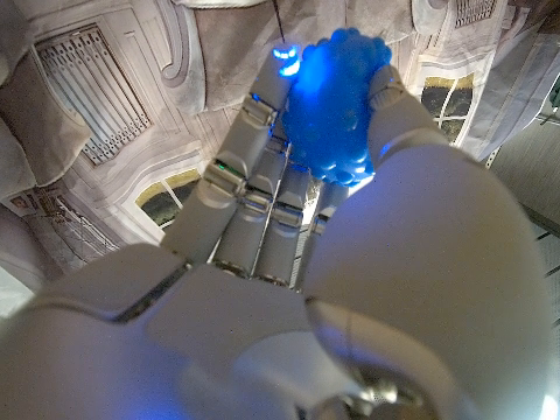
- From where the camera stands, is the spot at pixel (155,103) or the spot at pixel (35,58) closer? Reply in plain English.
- Depth-wise, of the spot at pixel (155,103) and the spot at pixel (35,58), the nearer is the spot at pixel (35,58).
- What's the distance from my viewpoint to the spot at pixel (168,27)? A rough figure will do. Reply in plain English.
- The spot at pixel (168,27) appears at a camera distance of 47 cm.
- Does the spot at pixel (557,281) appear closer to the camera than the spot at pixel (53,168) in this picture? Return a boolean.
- false
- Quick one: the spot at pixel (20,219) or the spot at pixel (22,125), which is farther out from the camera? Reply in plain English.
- From the camera's viewpoint, the farther of the spot at pixel (22,125) and the spot at pixel (20,219) is the spot at pixel (20,219).
